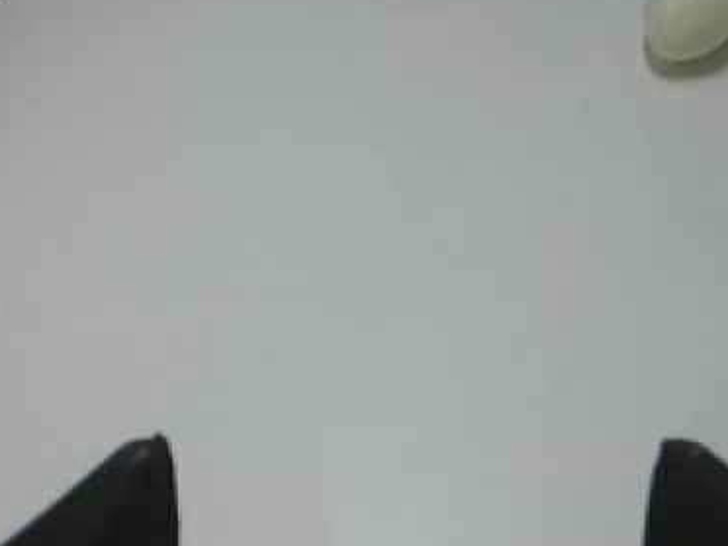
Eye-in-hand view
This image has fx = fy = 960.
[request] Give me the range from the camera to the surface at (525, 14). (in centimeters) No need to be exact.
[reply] 51cm from the camera.
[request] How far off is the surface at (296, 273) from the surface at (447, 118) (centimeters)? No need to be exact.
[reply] Just about 11cm.
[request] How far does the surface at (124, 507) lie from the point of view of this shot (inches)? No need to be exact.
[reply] Somewhere near 4in.
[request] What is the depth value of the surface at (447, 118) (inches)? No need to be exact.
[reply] I'd estimate 19in.
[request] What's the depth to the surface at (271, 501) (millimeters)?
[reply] Estimated at 366mm.
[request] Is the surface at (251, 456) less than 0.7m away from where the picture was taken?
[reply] Yes.
